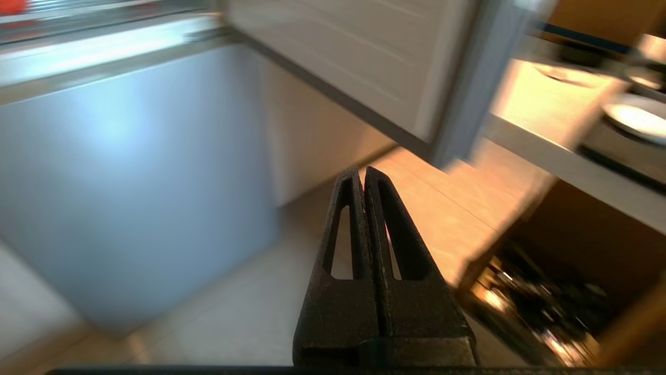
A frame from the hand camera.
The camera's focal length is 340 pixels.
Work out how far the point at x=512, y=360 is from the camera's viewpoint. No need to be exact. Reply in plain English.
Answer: In this image, the depth of the point at x=512, y=360 is roughly 107 cm.
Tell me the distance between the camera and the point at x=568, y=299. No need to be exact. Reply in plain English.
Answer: The point at x=568, y=299 is at a depth of 110 cm.
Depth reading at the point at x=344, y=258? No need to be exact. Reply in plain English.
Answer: The camera depth at the point at x=344, y=258 is 129 cm.
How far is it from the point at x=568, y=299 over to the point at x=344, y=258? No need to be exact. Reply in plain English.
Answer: Straight-line distance, the point at x=568, y=299 to the point at x=344, y=258: 77 cm.
